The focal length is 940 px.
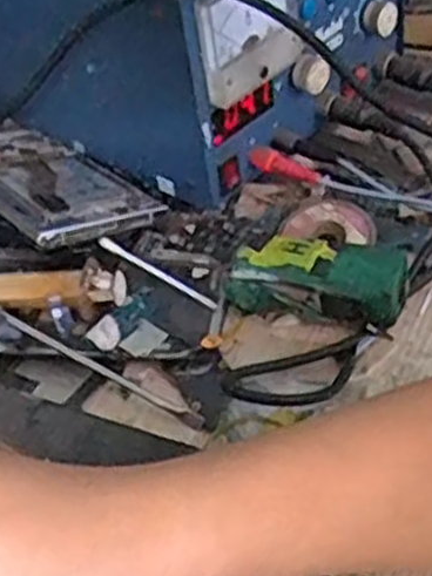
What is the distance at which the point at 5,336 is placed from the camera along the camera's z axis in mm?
464

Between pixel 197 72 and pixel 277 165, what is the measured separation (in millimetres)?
75

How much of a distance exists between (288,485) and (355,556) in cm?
3.6

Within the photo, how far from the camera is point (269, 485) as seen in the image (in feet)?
0.999

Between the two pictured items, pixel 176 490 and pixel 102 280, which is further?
pixel 102 280

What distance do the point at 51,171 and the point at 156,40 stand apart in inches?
4.58

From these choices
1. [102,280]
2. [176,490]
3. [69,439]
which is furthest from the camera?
[102,280]

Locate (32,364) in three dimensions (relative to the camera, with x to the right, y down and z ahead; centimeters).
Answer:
(-8.9, 3.7, 46.3)

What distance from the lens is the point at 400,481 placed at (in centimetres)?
31.0

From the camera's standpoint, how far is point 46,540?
0.283m

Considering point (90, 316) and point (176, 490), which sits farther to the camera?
point (90, 316)

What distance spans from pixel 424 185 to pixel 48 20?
0.225m

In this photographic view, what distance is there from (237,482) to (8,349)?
19.5cm

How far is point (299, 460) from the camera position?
1.023 feet

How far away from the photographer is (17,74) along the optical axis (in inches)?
23.07

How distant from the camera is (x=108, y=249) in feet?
1.594

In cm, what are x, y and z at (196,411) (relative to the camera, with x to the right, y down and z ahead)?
(-0.9, 5.7, 42.9)

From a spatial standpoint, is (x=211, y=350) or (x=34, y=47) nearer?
(x=211, y=350)

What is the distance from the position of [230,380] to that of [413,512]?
142 mm

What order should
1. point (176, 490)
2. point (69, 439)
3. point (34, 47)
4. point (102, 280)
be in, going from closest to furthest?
point (176, 490) → point (69, 439) → point (102, 280) → point (34, 47)

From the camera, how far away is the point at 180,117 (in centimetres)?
49.4

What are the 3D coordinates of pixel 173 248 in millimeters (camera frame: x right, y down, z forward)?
(-22, -21, 503)

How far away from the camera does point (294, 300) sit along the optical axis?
44.8cm
